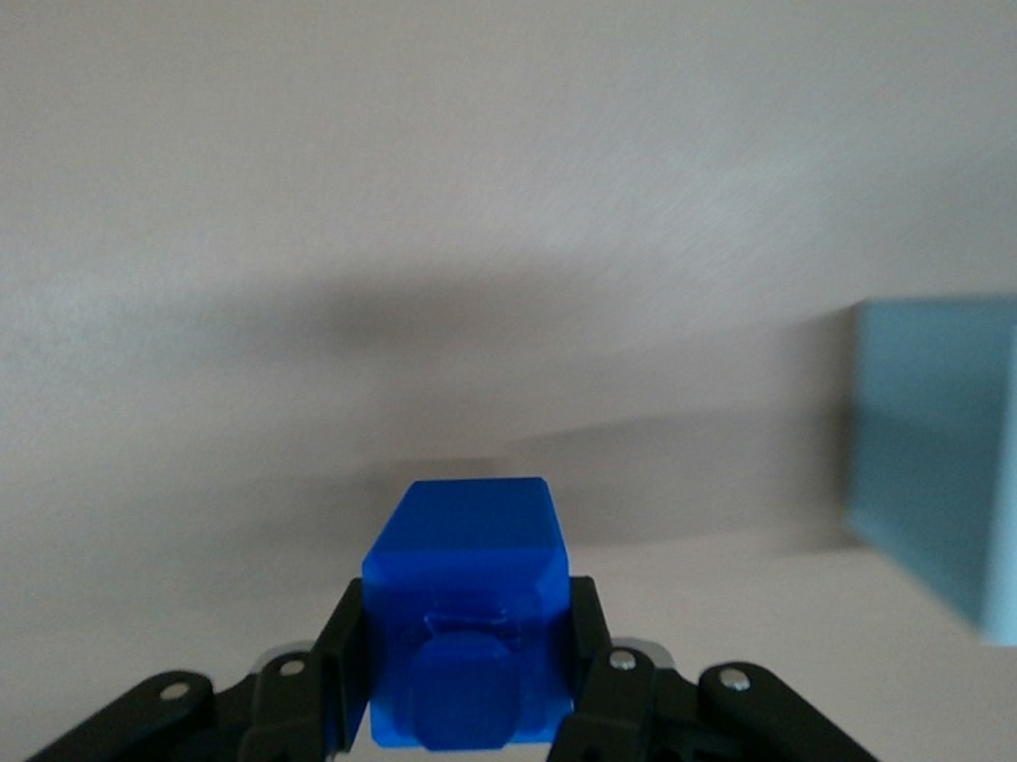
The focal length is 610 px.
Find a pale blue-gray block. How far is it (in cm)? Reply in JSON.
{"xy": [938, 461], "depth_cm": 18.8}
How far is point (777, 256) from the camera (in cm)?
22.4
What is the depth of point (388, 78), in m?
0.21
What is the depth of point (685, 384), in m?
0.23
